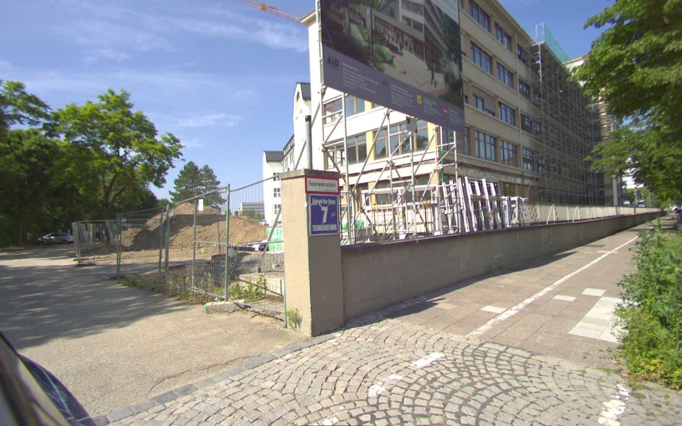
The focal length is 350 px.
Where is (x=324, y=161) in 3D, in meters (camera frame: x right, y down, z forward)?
(-1.07, -4.63, 33.55)

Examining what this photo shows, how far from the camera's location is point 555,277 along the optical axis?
742 centimetres

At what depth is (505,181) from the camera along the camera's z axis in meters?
35.2

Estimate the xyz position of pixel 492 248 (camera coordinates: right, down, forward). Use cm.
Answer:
(368, 83, 833)

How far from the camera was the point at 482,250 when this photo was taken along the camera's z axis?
312 inches

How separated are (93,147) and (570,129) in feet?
201

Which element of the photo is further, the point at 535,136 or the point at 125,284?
the point at 535,136

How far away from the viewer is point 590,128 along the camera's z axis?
62.3 metres

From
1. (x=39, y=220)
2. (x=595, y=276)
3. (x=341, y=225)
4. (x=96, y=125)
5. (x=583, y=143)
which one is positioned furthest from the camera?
(x=583, y=143)

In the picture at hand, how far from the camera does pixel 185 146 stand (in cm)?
2843

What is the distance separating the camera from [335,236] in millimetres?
4451

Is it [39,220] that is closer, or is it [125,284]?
[125,284]

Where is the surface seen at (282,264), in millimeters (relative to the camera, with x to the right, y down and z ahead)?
(-1543, 1472, 10250)

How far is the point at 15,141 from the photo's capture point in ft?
103

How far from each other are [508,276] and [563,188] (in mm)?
51380

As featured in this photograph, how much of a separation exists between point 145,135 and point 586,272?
96.2 ft

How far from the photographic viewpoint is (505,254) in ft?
29.0

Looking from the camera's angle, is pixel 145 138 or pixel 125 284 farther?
pixel 145 138

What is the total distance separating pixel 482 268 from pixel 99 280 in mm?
10768

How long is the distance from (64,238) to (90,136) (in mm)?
25727

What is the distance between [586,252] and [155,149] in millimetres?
26241

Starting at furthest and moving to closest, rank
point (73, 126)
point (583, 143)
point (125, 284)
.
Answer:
1. point (583, 143)
2. point (73, 126)
3. point (125, 284)

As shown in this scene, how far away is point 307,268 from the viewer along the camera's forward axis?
10083 millimetres
